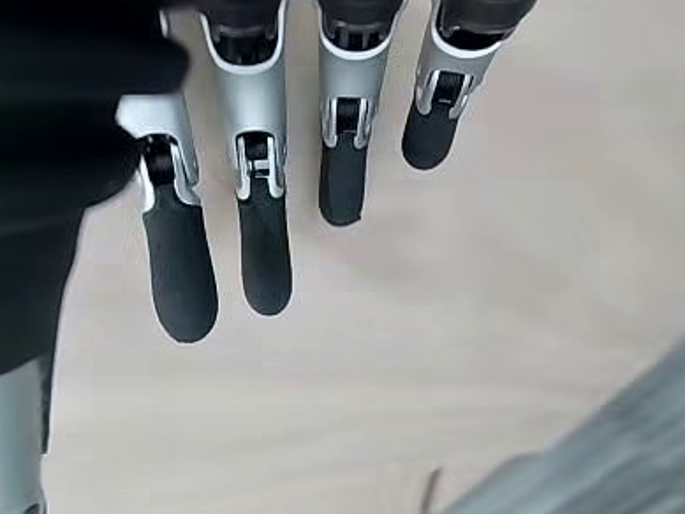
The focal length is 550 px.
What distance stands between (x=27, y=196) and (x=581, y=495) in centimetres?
75.1

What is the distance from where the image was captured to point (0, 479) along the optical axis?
0.180ft

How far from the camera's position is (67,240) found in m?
0.056

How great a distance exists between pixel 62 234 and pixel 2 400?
1.8 centimetres

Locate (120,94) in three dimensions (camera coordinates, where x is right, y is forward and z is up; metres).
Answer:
(-0.023, 0.055, 0.017)

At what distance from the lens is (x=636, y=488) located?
65.4cm

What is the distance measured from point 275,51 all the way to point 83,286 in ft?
0.288

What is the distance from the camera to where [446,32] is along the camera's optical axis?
132 mm

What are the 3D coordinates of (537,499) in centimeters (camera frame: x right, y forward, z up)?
(22.6, 70.3, -28.8)

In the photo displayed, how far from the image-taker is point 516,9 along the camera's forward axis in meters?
0.111

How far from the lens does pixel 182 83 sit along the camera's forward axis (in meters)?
0.066

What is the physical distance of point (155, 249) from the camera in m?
0.167

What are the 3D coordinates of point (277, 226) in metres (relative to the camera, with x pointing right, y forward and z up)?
(-0.022, 0.182, 0.010)

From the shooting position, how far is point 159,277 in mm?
172

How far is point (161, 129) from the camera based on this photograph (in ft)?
0.449
